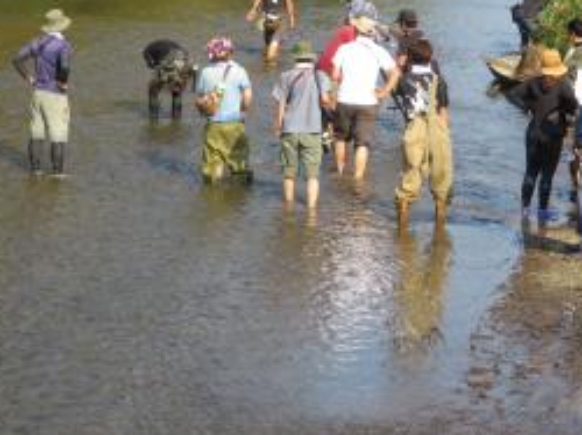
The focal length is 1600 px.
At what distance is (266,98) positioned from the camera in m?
20.8

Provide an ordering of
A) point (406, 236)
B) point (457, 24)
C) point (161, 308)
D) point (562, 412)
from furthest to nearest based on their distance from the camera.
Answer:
point (457, 24), point (406, 236), point (161, 308), point (562, 412)

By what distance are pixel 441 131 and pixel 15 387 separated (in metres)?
5.25

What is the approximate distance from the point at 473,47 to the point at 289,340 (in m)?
16.1

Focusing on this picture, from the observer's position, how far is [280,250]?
13.4 meters

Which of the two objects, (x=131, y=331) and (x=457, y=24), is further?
(x=457, y=24)

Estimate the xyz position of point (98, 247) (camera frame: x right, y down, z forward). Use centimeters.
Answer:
(-159, 25, 1344)

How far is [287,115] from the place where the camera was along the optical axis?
1447 centimetres

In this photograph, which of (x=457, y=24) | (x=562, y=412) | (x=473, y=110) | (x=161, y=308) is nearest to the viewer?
(x=562, y=412)

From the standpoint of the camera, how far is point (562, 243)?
536 inches

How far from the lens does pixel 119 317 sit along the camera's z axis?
455 inches

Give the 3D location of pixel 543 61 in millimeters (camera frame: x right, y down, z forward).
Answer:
(2144, -1323, 13410)

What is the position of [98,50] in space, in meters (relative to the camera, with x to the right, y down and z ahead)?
(-2.95, -2.59, 24.78)

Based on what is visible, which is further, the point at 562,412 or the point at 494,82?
the point at 494,82

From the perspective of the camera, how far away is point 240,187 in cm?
1571

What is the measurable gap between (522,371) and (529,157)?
3883 mm

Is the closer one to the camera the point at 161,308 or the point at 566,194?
the point at 161,308

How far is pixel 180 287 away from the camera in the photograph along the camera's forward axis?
1233cm

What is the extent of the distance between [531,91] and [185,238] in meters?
3.23

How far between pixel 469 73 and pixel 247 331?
13102 millimetres

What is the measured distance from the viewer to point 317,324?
11443 millimetres

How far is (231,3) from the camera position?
102 feet

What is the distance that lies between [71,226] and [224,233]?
1.35 m
